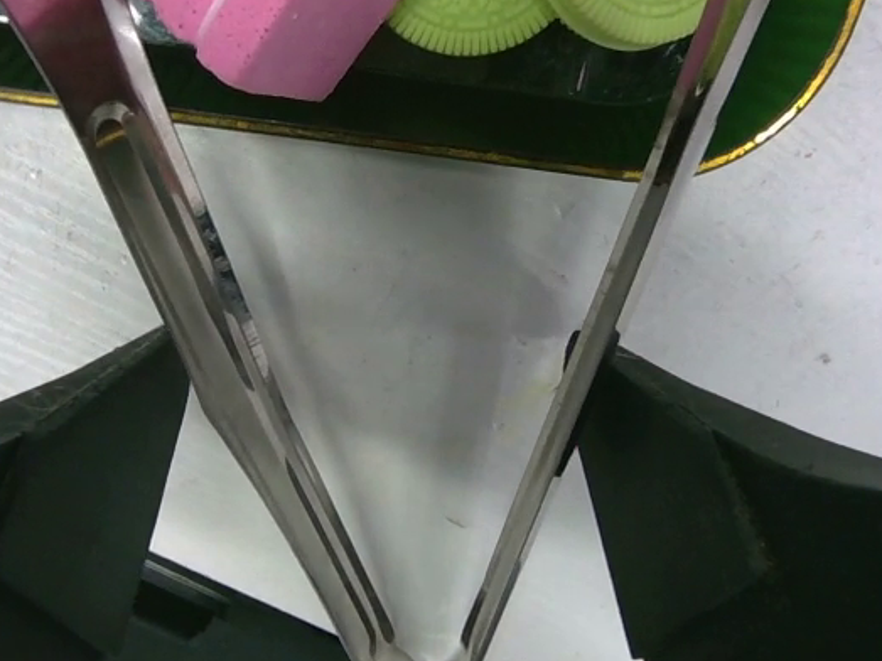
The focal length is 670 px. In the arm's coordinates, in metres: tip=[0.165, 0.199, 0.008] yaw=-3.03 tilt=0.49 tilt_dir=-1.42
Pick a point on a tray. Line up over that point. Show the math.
Tray: pixel (559, 102)
Going straight down, the gripper lands at: (377, 326)
Error right in the image ~ 0.035 m
Error up in the image ~ 0.052 m
Image right, in the arm's axes = (cos(yaw), sin(yaw)) = (cos(-3.03), sin(-3.03)) = (-0.994, -0.111)
Image up, in the arm's axes = (-sin(yaw), cos(yaw)) = (0.111, -0.994)
Move = error right * image right + error up * image up = 0.035 * (-0.994, -0.111) + 0.052 * (0.111, -0.994) = (-0.029, -0.056) m
New position = tip + move = (0.165, 0.199) + (-0.029, -0.056) = (0.136, 0.143) m
Length of the move = sqrt((-0.029)**2 + (-0.056)**2) = 0.063 m
Lined up before the move (within 0.02 m)? 0.063 >= 0.02, so no
